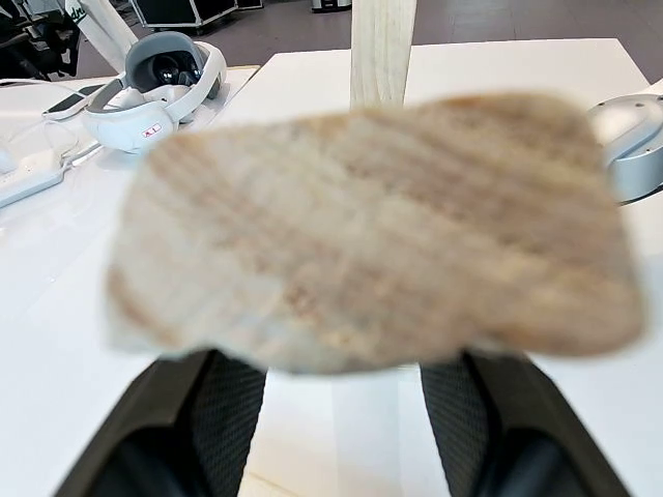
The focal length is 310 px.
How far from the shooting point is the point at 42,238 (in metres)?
0.417

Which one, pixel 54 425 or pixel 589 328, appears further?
pixel 54 425

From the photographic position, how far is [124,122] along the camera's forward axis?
1.528 feet

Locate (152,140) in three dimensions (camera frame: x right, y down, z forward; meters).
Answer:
(-0.288, -0.204, 0.489)

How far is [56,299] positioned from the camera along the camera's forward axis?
34.2 centimetres

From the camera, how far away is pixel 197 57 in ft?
1.794

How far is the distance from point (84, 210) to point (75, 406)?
303mm

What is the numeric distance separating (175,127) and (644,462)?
65.2cm

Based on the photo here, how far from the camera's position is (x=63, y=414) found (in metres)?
0.258

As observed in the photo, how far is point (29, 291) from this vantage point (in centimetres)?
35.7

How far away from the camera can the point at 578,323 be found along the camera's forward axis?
0.230 ft

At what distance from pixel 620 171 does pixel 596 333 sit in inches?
7.54

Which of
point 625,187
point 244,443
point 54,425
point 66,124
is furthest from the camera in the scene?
point 66,124

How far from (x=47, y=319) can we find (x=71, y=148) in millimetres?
390

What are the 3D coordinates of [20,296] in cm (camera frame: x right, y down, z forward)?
(-36.3, 2.9, 35.5)

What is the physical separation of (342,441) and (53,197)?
1.840ft

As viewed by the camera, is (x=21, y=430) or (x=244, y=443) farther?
(x=21, y=430)

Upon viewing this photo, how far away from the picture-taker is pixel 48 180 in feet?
1.608

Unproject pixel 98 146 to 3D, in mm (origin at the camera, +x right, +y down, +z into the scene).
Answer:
(-427, -223, 560)

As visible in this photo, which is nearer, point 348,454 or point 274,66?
point 348,454

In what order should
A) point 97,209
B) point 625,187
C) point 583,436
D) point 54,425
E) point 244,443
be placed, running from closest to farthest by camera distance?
1. point 583,436
2. point 244,443
3. point 625,187
4. point 54,425
5. point 97,209

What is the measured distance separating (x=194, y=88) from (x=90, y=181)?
8.66 inches

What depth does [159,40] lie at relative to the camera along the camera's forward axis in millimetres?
566
